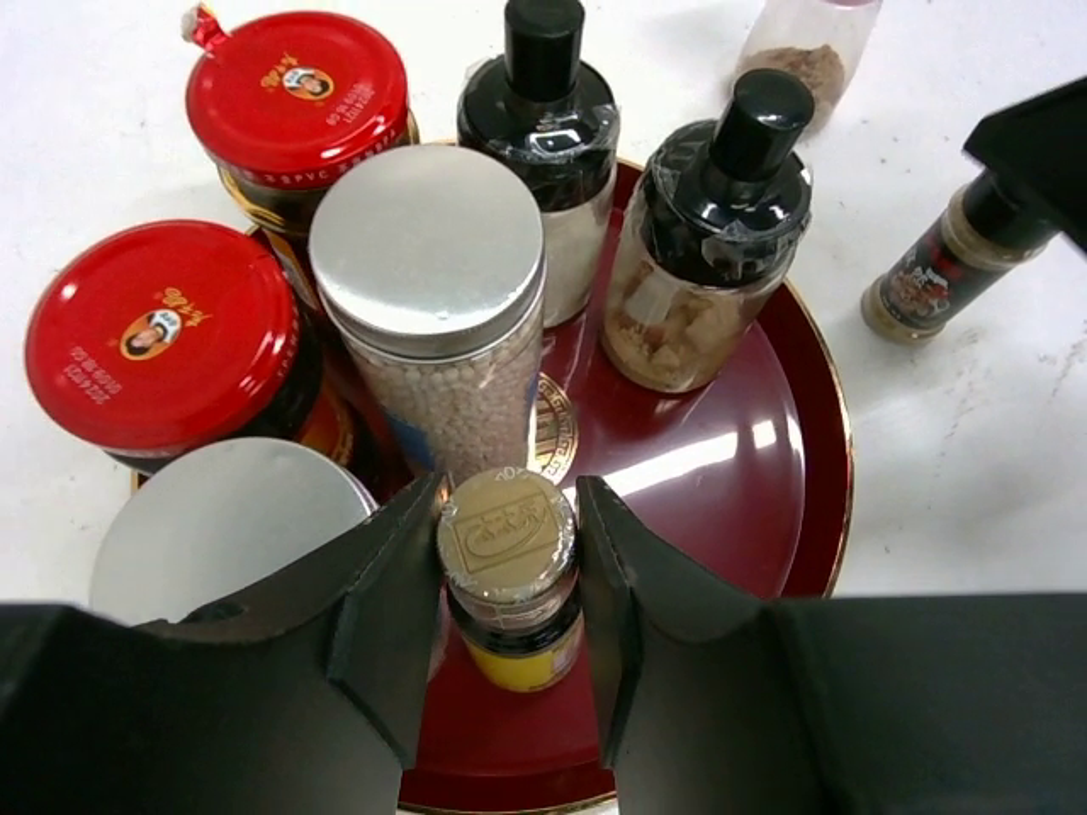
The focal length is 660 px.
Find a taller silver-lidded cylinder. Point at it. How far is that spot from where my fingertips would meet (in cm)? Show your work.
Where the fingertips would meet: pixel (509, 491), depth ≈ 14.9 cm
Taller silver-lidded cylinder: pixel (428, 233), depth ≈ 16.1 cm
Forward = object depth − fingertip depth = 16.1 − 14.9 = 1.2 cm
Right of the fingertips ≈ -2.0 cm
Down from the fingertips ≈ -6.1 cm
Distance = √(forward² + right² + down²) = √(1.2² + (-2.0)² + (-6.1)²) = 6.5 cm
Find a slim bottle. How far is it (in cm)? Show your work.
Pixel: (987, 233)
Edge pixels: (919, 237), (979, 293)
Size in pixels = √((979 − 919)² + (293 − 237)²) = 82 px
Real size ≈ 3.4 cm
Distance from the camera = focal length × real size ÷ size in pixels = 660 × 3.4 ÷ 82 = 27.4 cm
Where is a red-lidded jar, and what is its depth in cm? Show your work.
Pixel: (296, 94)
Edge pixels: (228, 189), (403, 71)
Size in pixels = √((403 − 228)² + (189 − 71)²) = 211 px
Real size ≈ 6.5 cm
Distance from the camera = focal length × real size ÷ size in pixels = 660 × 6.5 ÷ 211 = 20.3 cm
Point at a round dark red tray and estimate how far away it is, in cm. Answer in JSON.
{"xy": [734, 467], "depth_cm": 30.0}
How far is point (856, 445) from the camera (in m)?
0.310
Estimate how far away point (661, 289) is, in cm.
24.3
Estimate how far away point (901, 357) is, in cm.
32.8
